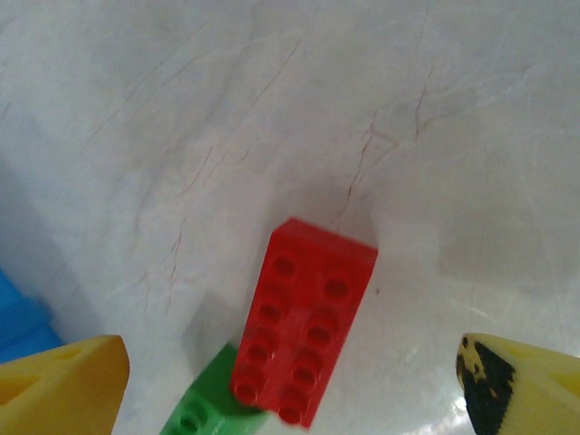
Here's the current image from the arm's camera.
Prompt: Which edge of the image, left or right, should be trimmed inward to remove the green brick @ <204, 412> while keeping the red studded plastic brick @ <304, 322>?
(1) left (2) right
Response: 1

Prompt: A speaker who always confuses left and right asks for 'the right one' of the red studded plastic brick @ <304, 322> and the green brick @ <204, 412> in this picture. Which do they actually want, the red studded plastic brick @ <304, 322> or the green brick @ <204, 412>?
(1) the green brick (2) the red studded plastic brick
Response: 1

